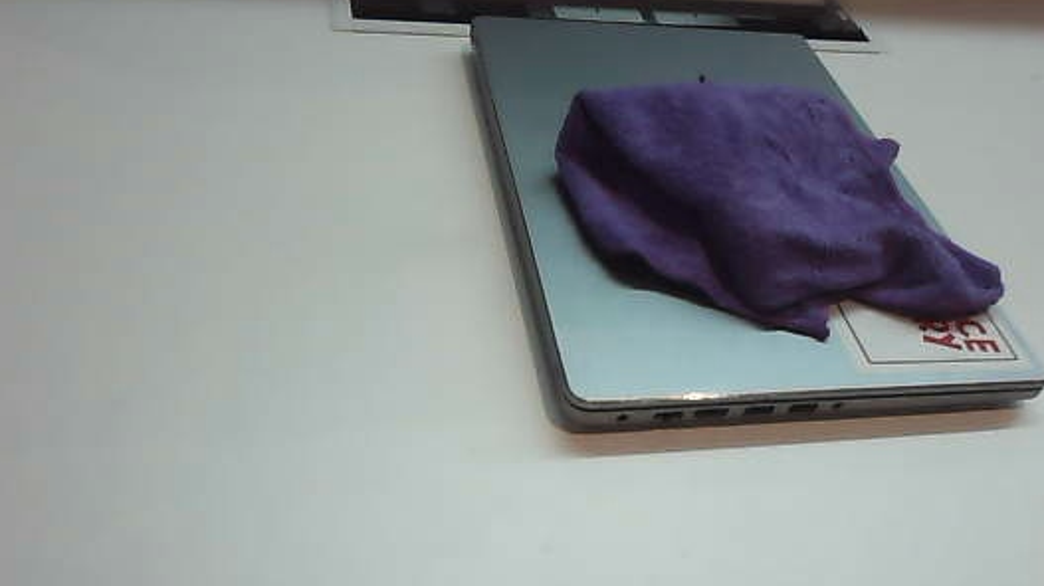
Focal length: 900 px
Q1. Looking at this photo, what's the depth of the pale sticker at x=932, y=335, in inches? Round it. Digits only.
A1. 17

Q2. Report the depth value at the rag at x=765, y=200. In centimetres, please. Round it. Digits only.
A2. 41

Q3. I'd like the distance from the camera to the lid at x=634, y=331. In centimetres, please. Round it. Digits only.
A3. 40

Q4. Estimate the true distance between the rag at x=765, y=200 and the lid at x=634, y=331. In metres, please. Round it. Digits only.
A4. 0.09

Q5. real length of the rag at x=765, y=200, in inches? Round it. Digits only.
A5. 9

